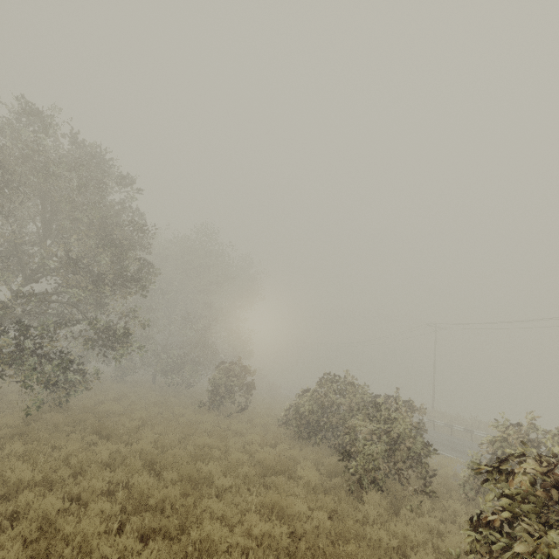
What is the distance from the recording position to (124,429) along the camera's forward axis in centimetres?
1120

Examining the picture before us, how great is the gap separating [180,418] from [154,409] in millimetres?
2780

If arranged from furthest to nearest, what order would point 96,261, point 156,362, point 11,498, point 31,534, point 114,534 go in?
point 156,362, point 96,261, point 11,498, point 114,534, point 31,534

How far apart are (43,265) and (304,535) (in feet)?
43.1

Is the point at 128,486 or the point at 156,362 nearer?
the point at 128,486

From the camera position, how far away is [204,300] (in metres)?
32.0

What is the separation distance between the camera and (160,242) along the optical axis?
31.4 m

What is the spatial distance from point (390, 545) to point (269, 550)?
258 centimetres

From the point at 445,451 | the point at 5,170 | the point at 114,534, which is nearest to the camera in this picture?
the point at 114,534

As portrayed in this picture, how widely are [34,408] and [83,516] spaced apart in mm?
8549

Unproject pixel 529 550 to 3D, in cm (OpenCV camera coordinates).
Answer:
(275, 298, 307)

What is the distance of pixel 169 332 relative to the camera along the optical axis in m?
29.2

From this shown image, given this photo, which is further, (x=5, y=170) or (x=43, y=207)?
(x=43, y=207)

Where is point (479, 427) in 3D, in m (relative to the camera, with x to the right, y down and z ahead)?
(17.75, 13.17, 24.86)

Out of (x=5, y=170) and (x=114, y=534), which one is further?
(x=5, y=170)

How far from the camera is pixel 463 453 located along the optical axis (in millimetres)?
16062

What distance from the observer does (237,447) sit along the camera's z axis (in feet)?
35.2

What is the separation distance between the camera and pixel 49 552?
4.16 metres

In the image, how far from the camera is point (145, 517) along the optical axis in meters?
5.51

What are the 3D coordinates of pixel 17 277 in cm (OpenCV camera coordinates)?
(-1213, -10, 1291)

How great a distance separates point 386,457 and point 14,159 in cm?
1710

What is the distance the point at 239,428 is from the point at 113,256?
32.5 feet
